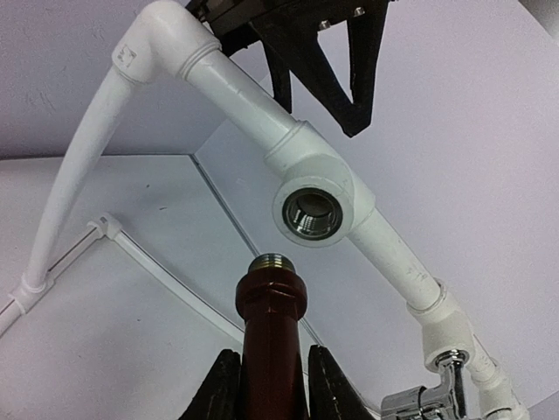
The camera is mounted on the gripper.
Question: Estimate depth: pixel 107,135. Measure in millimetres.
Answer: 181

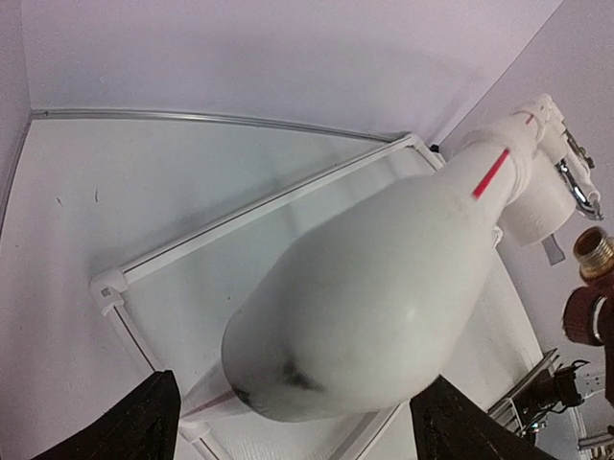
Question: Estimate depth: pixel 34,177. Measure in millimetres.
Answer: 406

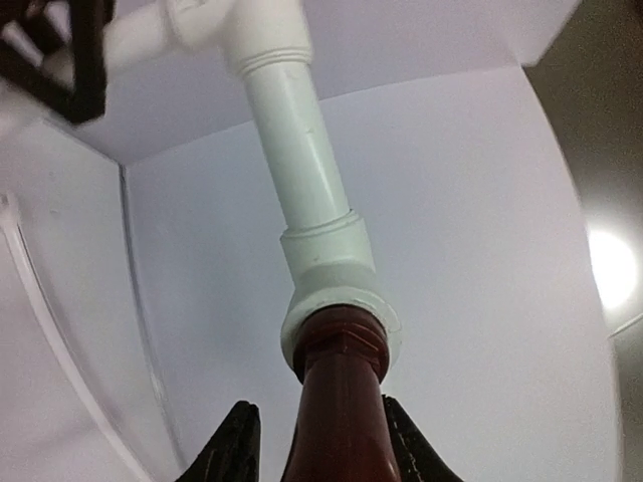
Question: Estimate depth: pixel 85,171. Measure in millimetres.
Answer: 513

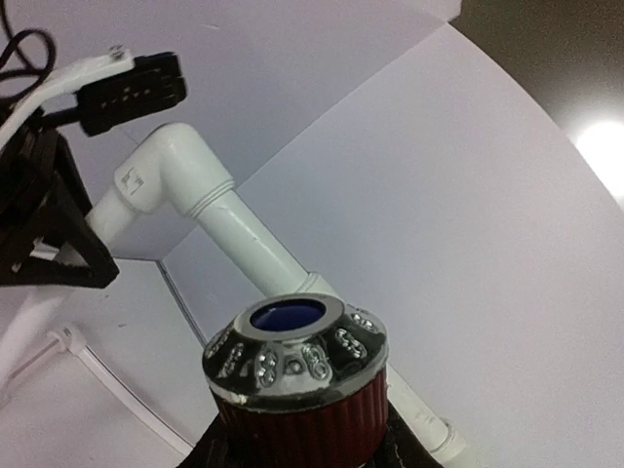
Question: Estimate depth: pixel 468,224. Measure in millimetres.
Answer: 596

